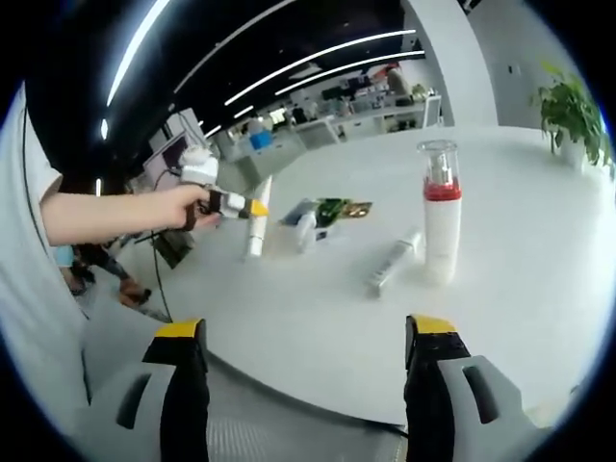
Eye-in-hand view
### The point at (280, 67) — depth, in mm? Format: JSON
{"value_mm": 3558}

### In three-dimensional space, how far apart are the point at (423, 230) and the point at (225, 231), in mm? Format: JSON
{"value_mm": 565}

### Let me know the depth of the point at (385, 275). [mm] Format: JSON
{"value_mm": 228}

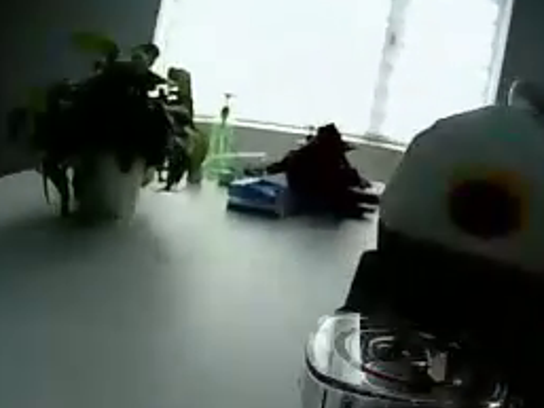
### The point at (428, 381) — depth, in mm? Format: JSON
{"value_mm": 75}

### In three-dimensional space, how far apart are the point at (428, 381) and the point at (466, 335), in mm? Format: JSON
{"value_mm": 94}

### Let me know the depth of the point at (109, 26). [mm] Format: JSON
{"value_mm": 2249}

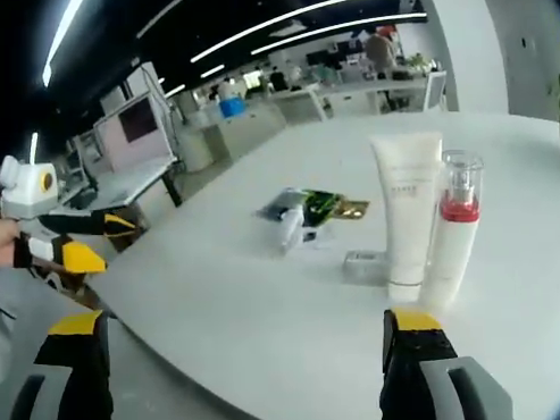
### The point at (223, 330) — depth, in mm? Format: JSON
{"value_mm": 276}

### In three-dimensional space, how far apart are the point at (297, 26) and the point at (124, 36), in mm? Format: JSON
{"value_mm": 4999}

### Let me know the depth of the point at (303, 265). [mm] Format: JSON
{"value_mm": 349}

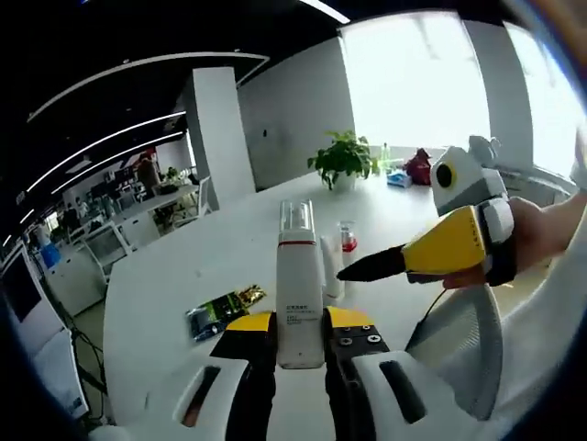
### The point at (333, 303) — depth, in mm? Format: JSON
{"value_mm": 387}

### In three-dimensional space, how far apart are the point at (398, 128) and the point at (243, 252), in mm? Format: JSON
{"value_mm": 2281}

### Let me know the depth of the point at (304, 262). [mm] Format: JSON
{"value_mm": 124}

